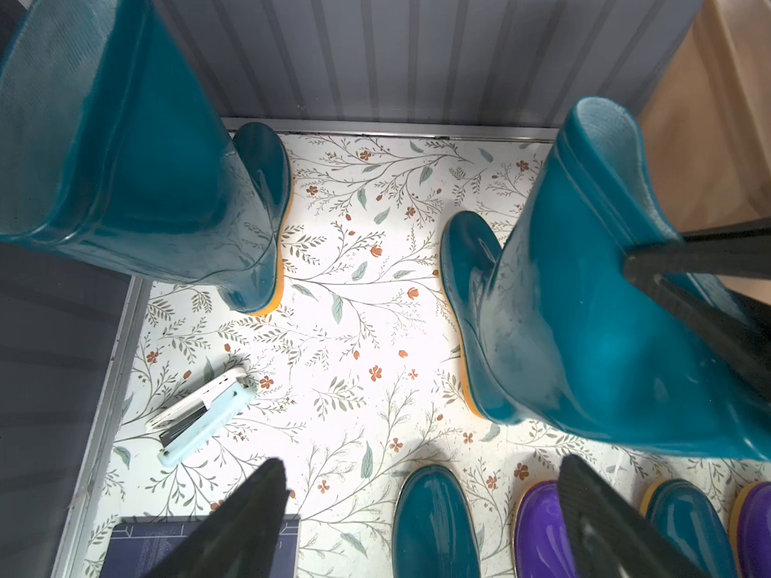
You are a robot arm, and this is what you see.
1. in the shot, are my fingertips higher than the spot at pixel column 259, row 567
yes
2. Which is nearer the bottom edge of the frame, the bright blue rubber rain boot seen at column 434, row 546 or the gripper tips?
the bright blue rubber rain boot seen at column 434, row 546
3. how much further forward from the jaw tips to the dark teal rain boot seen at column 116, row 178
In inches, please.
4.4
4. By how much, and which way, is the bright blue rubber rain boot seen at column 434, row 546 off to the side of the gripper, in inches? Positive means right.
0.5
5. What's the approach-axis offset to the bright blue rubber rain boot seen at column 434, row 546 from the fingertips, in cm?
10.4
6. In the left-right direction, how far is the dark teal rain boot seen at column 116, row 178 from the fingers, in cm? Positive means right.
-15.8
